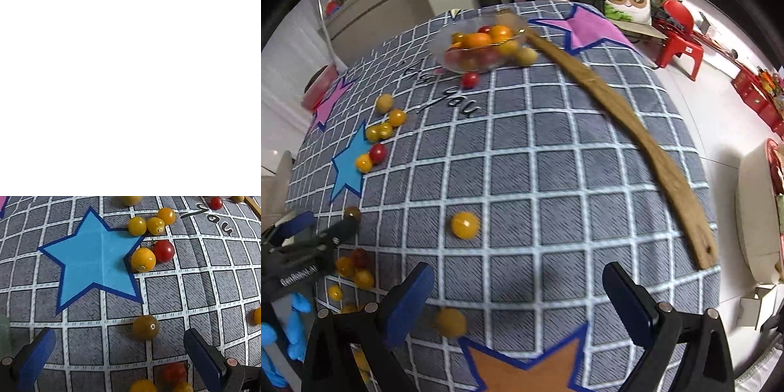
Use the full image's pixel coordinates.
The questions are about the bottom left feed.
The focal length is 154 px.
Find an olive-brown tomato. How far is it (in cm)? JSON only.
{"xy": [145, 327], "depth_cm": 12.3}
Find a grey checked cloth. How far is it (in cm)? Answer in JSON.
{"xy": [204, 288], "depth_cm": 14.5}
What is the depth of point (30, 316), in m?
0.145
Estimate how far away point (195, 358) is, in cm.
8.5
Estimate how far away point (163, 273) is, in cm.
15.2
